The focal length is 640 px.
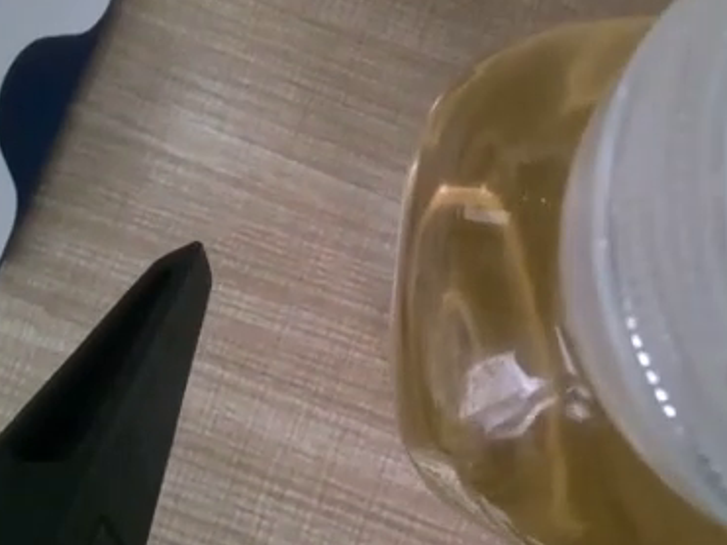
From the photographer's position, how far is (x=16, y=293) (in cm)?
20.4

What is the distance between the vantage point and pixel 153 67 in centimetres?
21.4

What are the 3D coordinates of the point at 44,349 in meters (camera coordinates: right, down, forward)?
(-0.096, 0.024, 0.201)

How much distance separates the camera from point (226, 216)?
20.6 cm

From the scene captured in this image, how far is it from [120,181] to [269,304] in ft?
0.202

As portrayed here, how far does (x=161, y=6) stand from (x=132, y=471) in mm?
176

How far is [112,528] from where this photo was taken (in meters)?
0.081

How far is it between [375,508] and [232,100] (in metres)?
0.136

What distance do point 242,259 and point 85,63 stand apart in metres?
0.077

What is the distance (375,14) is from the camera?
0.706ft

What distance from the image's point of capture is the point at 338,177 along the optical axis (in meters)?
0.206

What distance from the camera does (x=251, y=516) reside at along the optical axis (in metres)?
0.191

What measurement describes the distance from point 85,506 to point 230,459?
123 mm

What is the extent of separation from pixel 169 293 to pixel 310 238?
0.329ft

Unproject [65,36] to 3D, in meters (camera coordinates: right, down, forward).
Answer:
(-0.084, -0.067, 0.190)

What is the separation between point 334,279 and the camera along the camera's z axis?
201 mm

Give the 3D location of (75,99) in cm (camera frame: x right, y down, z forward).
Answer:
(-9.1, -5.5, 21.2)

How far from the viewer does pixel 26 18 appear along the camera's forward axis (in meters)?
0.174
